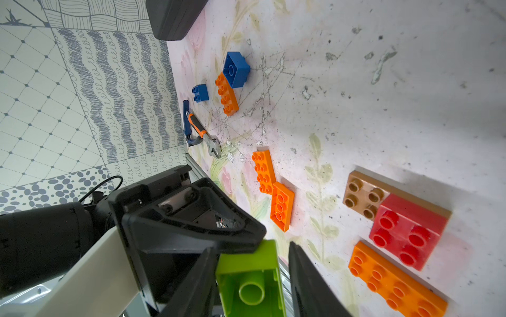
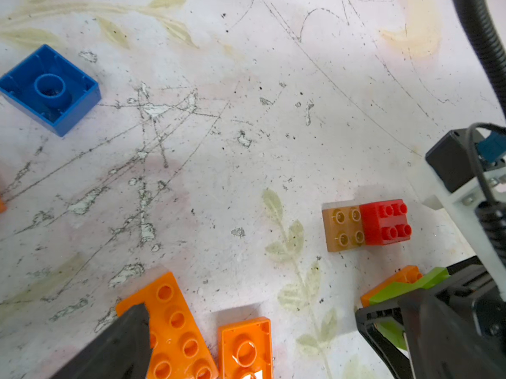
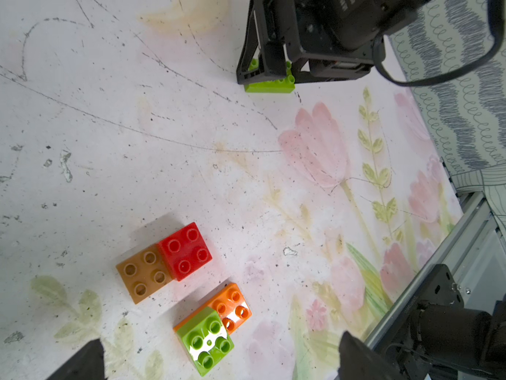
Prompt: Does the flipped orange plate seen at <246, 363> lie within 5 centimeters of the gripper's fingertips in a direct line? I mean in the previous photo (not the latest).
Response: No

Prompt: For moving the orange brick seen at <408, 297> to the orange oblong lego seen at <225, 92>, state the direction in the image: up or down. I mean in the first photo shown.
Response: Up

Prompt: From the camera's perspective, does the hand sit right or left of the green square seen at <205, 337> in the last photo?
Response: Right

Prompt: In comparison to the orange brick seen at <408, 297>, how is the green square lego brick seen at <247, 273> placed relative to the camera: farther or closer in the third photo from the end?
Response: Closer

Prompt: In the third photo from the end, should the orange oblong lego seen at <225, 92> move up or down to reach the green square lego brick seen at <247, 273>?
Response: Down

